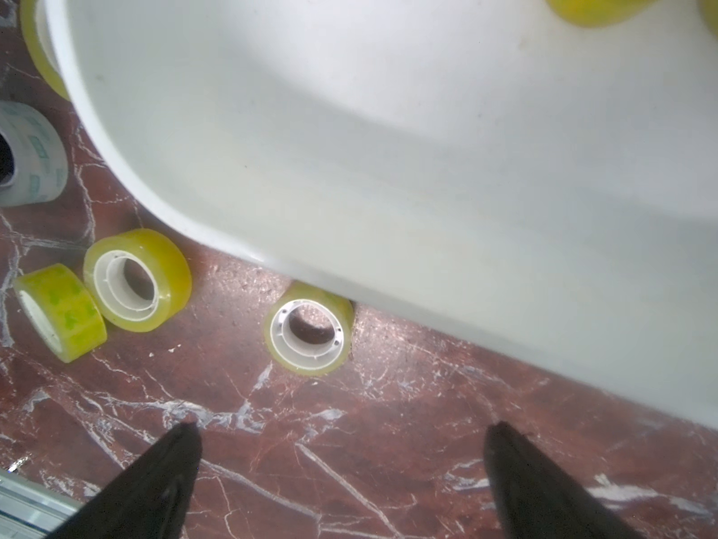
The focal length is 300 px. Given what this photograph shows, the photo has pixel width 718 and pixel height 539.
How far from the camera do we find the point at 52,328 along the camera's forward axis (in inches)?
5.53

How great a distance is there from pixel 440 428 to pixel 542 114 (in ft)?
0.495

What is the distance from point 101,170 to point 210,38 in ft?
0.294

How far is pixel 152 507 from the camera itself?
0.073 metres

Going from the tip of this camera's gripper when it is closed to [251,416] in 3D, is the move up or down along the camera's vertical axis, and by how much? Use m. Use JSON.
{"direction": "down", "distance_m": 0.036}

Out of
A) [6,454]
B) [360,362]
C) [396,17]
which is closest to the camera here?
[396,17]

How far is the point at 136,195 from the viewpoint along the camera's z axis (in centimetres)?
7.8

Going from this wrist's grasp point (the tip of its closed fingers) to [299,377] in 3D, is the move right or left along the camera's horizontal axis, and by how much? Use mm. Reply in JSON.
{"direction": "left", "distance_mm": 29}

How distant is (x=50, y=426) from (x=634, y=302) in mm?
355

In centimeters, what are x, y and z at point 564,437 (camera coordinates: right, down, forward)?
(10.8, 8.2, 16.9)

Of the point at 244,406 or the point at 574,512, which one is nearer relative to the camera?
the point at 574,512

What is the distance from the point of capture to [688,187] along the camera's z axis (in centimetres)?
12.4

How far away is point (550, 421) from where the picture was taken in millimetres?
167

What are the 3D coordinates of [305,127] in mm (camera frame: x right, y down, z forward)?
(-23, -56, 127)

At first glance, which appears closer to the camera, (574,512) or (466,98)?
(574,512)

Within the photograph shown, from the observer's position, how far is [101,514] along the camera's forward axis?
5.9 cm

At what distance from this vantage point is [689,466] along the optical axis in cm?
16.7

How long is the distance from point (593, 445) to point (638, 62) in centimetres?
16.6

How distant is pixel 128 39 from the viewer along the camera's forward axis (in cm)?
8.1

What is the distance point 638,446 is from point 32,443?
395 millimetres

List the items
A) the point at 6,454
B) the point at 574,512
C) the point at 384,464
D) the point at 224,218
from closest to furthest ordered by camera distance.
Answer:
the point at 574,512
the point at 224,218
the point at 384,464
the point at 6,454

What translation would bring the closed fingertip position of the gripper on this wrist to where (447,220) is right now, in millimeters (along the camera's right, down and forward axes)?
(43, -69, 36)

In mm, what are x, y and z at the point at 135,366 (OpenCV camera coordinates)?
(-141, 57, 183)

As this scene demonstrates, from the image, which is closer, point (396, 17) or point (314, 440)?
point (396, 17)

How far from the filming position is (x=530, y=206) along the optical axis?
0.426 feet

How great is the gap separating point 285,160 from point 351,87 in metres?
0.038

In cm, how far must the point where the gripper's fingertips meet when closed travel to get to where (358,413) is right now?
8.6
